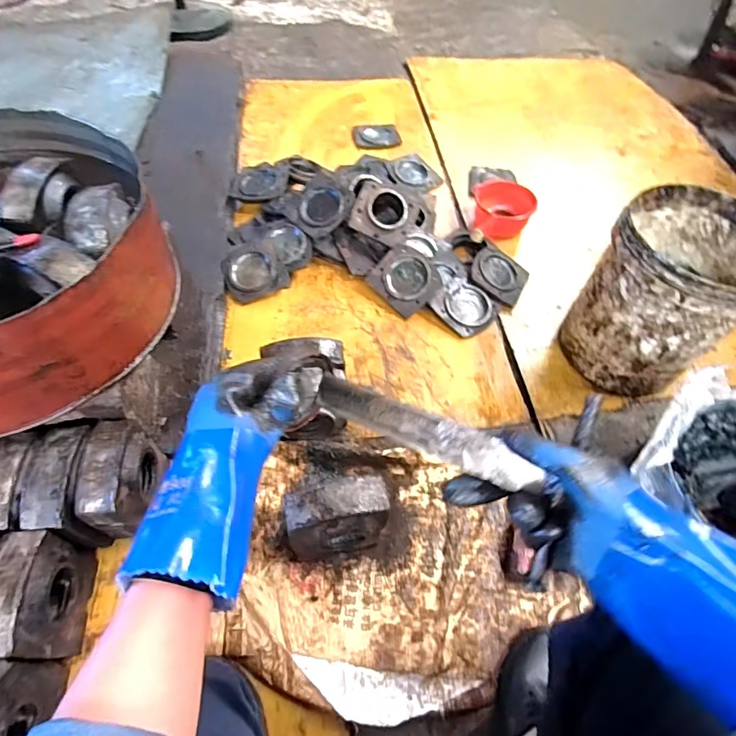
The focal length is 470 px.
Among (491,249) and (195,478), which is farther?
(491,249)

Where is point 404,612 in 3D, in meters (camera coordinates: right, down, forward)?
(0.058, 0.387, 0.738)

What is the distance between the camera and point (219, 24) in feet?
6.57

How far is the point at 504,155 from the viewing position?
1482 millimetres

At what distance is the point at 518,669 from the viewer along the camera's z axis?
679 millimetres

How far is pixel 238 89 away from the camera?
1.64 meters

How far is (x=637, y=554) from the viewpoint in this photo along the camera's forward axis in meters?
0.29

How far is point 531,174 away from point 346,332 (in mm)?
837

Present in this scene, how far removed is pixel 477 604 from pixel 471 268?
0.71 metres

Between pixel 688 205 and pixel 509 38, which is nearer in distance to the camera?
pixel 688 205

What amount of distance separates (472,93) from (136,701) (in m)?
1.92

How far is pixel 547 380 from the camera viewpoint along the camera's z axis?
971 mm

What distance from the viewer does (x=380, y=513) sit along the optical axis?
2.243 feet

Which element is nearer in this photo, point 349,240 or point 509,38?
point 349,240

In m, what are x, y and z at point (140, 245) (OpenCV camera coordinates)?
(-0.345, -0.186, 0.704)

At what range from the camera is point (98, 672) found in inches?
10.81

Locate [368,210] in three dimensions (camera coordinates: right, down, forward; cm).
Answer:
(0.2, -36.8, 109.0)

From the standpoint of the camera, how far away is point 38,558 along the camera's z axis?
2.054 feet

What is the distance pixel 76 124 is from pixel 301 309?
1.740 ft

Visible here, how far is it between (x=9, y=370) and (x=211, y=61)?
1.59 metres

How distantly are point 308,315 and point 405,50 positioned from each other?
152.4 cm

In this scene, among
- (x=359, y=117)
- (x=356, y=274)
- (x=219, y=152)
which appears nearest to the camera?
(x=356, y=274)

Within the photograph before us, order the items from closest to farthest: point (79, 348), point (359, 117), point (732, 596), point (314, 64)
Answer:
point (732, 596) < point (79, 348) < point (359, 117) < point (314, 64)
